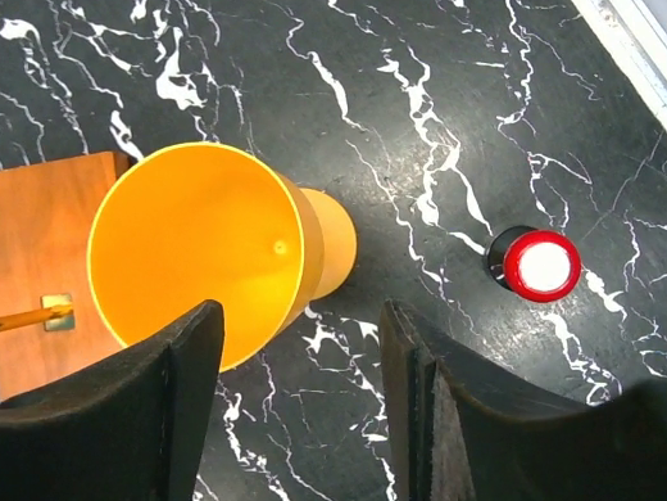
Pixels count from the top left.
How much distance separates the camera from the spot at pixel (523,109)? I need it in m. 0.311
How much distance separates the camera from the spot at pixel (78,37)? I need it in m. 0.362
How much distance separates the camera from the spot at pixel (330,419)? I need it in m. 0.341
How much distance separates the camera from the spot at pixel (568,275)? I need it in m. 0.240
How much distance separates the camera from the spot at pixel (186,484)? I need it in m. 0.103
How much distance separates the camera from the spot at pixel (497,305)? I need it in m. 0.319
